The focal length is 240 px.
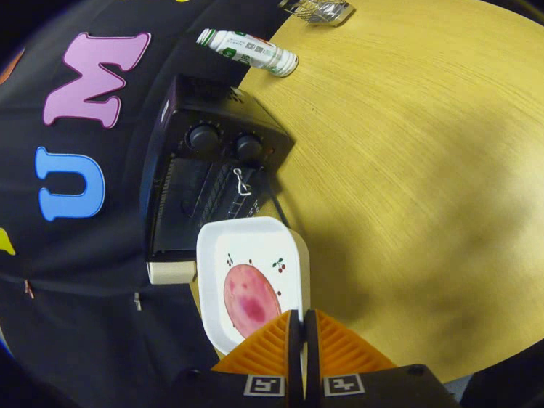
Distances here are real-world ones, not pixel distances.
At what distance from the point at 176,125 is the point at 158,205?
0.494 feet

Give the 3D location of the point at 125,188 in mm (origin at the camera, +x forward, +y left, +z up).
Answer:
(775, 556, 74)

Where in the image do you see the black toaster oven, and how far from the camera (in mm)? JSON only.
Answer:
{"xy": [205, 164], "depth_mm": 333}

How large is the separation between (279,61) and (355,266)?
1.338ft

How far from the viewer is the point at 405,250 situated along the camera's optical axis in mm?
210

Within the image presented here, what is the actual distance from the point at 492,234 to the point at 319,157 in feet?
0.802

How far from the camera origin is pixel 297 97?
1.220ft

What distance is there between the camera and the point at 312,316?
4.92 inches

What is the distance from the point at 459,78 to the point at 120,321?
1.212m

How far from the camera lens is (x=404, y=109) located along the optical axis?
0.703 feet

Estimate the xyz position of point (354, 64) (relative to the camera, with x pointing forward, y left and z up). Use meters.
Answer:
(0.271, -0.107, 0.232)

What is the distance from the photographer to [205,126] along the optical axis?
0.901 feet

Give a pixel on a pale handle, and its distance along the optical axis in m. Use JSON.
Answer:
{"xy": [173, 272], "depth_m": 0.639}

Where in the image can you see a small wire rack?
(319, 5)

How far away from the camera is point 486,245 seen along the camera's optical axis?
0.139 m

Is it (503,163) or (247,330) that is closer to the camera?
(503,163)

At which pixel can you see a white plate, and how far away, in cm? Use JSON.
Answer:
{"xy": [263, 250], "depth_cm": 19.1}

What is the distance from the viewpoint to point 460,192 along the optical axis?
0.541ft

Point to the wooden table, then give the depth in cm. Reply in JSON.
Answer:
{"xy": [451, 164], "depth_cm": 17.3}

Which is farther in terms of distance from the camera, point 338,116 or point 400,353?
point 338,116

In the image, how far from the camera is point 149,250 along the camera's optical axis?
1.346 feet

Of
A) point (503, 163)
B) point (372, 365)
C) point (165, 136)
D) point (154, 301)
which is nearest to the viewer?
point (372, 365)
